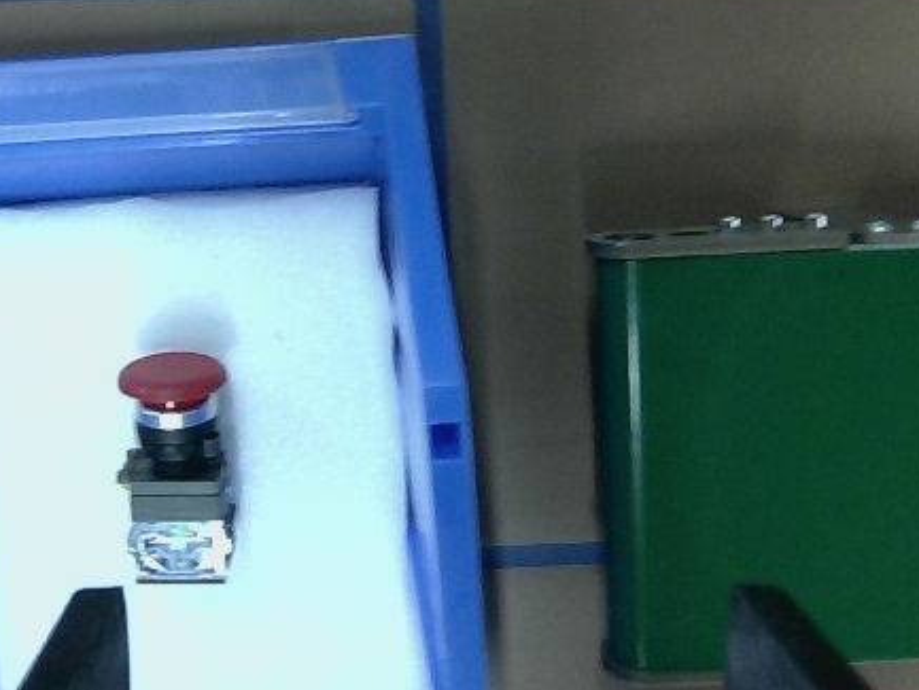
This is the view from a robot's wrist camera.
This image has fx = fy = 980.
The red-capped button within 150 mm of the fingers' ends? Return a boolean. false
